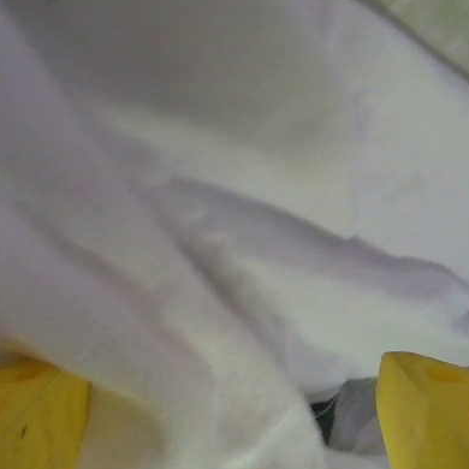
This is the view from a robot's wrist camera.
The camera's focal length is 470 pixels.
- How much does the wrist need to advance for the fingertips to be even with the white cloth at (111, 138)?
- About 3.9 centimetres along the axis.
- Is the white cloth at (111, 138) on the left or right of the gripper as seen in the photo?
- Hmm, left.
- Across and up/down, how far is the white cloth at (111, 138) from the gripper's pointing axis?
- The gripper should go 3.0 centimetres left and 2.9 centimetres up.
